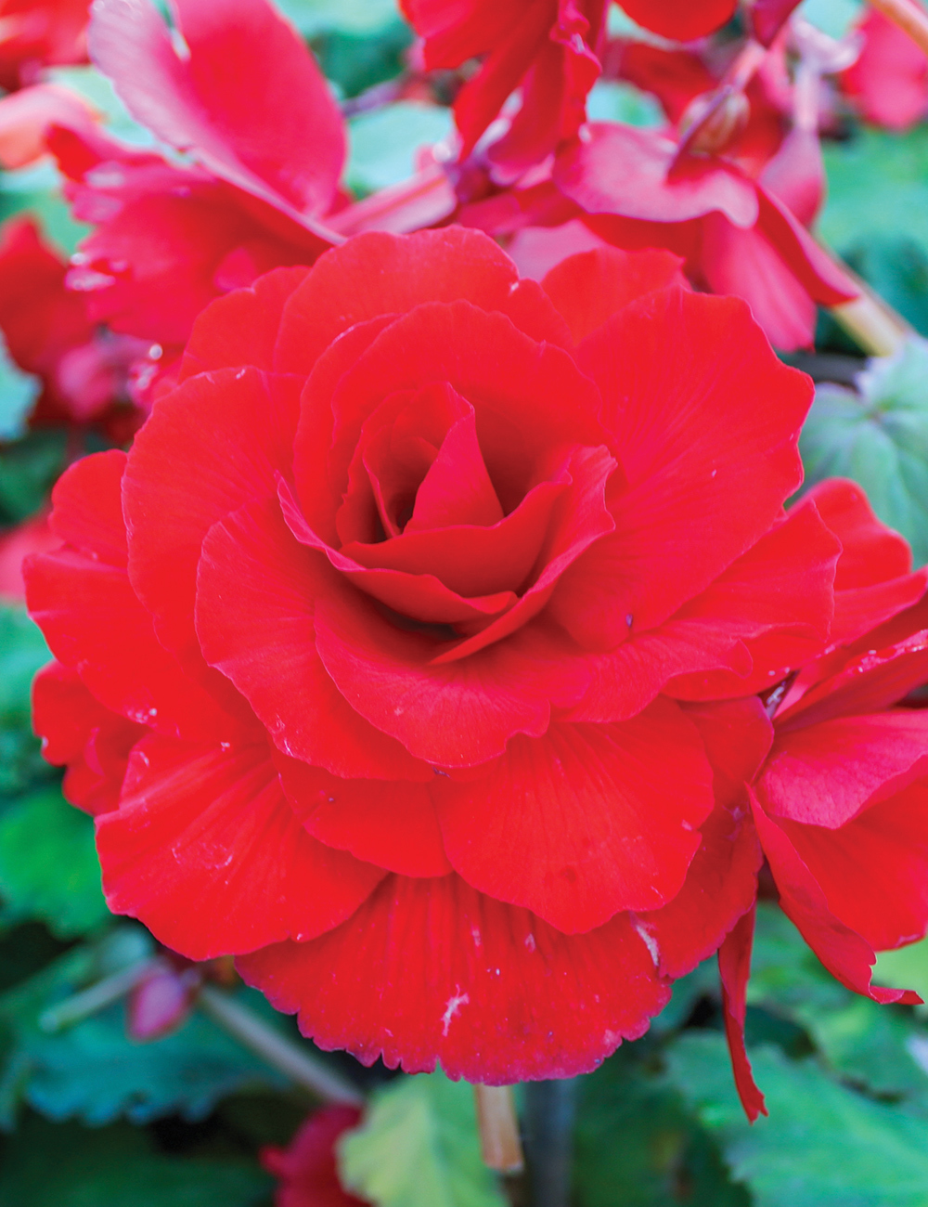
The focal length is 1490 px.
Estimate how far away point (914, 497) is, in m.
0.260
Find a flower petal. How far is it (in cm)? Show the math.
Position in the image: (462, 984)
Endpoints: (238, 966), (665, 998)
Span in pixels = sqrt((665 - 238)^2 + (998 - 966)^2) = 428 px
Actual span: about 5.4 cm
Depth = focal length * actual span / span in pixels = 1490 * 5.4 / 428 = 18.8 cm
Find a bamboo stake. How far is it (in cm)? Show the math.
Position in the image: (498, 1127)
Endpoints: (489, 1085), (509, 1172)
Span in pixels = sqrt((509 - 489)^2 + (1172 - 1085)^2) = 89 px
Actual span: about 1.3 cm
Depth = focal length * actual span / span in pixels = 1490 * 1.3 / 89 = 21.8 cm
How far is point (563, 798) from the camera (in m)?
0.185
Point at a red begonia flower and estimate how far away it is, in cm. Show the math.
Position in the image: (444, 643)
Endpoints: (372, 1060), (505, 257)
Span in pixels = sqrt((505 - 372)^2 + (1060 - 257)^2) = 814 px
Actual span: about 10.2 cm
Depth = focal length * actual span / span in pixels = 1490 * 10.2 / 814 = 18.7 cm
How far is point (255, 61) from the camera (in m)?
0.224
